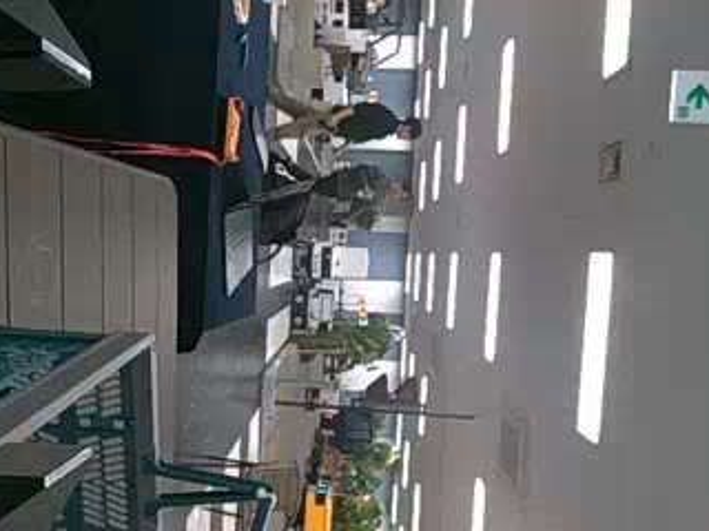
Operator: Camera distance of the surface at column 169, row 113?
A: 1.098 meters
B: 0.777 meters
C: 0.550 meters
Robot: A: 1.098 meters
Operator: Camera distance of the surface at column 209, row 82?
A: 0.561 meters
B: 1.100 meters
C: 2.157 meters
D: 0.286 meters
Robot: B: 1.100 meters
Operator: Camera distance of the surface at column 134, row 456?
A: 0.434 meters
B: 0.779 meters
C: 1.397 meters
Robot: A: 0.434 meters
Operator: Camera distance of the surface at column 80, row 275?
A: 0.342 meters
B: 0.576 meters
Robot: B: 0.576 meters
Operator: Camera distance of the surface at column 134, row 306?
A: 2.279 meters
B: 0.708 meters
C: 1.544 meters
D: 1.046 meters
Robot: B: 0.708 meters
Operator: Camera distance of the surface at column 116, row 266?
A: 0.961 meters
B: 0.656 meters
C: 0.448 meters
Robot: B: 0.656 meters
